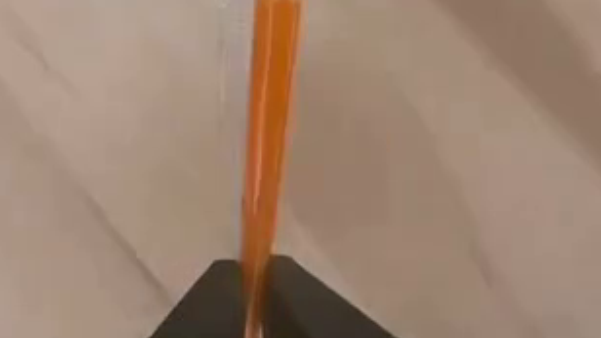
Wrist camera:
- Estimate the true distance between the spot at pixel <237, 60> and the spot at pixel <104, 153>. No need to be exact.
- Approx. 5 centimetres
- How far does the spot at pixel <186, 302> lie from the point of view of this shot? No need to be exact.
- Approx. 9 centimetres
- how far between the spot at pixel <40, 217> and the spot at pixel <186, 302>
No need to be exact.
- Approx. 11 centimetres
- Need depth of the spot at pixel <237, 60> from the camera. No need to be exact.
- Approx. 18 centimetres
- Tell me the distance between the camera and the spot at pixel <365, 266>. No need to be exact.
- Approx. 19 centimetres
- Roughly how far is the spot at pixel <365, 266> from the spot at pixel <547, 313> in the actual scene? No need to be exact.
- Approx. 5 centimetres
